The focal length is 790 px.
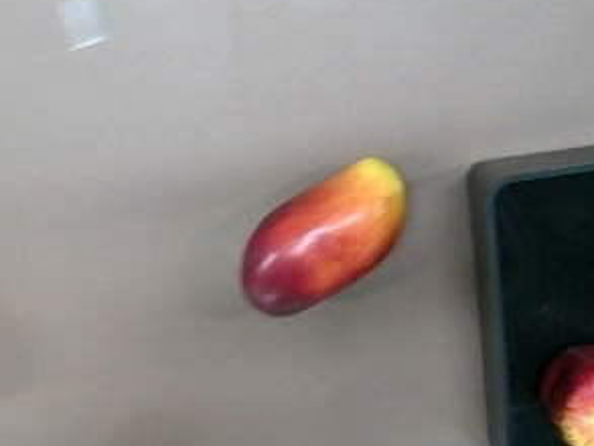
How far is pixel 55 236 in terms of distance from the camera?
0.526 metres

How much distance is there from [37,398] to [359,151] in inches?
11.40

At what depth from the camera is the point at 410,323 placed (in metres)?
0.545

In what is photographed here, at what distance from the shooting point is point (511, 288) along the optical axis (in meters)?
0.539

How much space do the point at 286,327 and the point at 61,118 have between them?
20.5 centimetres

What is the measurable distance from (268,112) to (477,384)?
0.241 m

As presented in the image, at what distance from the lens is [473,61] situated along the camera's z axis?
50.3 cm

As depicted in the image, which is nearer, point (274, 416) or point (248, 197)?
point (248, 197)

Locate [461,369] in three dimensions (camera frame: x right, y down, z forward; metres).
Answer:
(0.115, 0.104, 0.554)

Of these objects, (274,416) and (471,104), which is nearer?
(471,104)

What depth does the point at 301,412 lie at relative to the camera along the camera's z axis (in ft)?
1.836

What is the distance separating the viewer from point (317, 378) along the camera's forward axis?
0.553m

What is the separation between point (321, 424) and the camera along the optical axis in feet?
1.843

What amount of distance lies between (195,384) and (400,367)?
0.145m

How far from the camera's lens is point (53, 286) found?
1.755 feet

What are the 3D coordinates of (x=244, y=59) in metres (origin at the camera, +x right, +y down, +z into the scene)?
(-0.034, -0.103, 0.501)

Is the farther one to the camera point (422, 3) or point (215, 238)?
point (215, 238)

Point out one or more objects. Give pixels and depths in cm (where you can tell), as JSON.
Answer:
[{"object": "mango", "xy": [321, 236], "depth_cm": 47.1}, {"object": "box", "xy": [491, 347]}]
